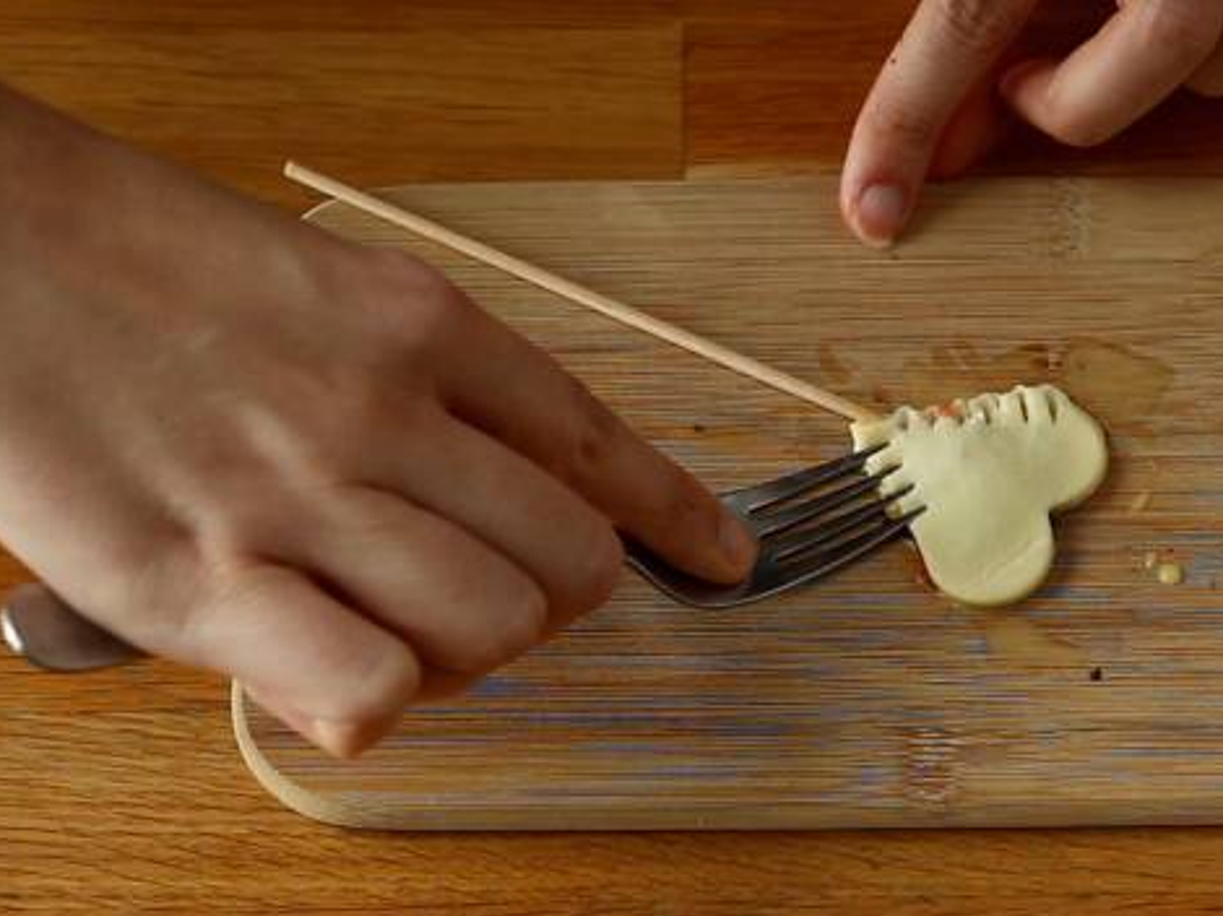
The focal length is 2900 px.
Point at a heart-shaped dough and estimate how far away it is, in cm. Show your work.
Location: (987, 482)
Endpoints: (893, 511), (1104, 435)
Span in the image = sqrt((1104 - 893)^2 + (511 - 435)^2) = 224 px
Actual span ≈ 4.6 cm
Depth = focal length * actual span / span in the image = 2900 * 4.6 / 224 = 59.6 cm
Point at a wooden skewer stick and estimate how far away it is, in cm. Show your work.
Location: (576, 292)
Endpoints: (284, 167), (867, 417)
Span in the image = sqrt((867 - 284)^2 + (417 - 167)^2) = 634 px
Actual span ≈ 13.5 cm
Depth = focal length * actual span / span in the image = 2900 * 13.5 / 634 = 61.8 cm
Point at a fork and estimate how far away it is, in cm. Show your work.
Location: (774, 516)
Endpoints: (9, 641), (922, 508)
Span in the image = sqrt((922 - 9)^2 + (641 - 508)^2) = 923 px
Actual span ≈ 18.7 cm
Depth = focal length * actual span / span in the image = 2900 * 18.7 / 923 = 58.8 cm
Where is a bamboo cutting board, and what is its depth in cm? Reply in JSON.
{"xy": [875, 638], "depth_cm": 58.6}
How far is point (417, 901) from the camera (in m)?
0.571
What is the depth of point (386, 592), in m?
0.505
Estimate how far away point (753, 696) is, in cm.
58.2
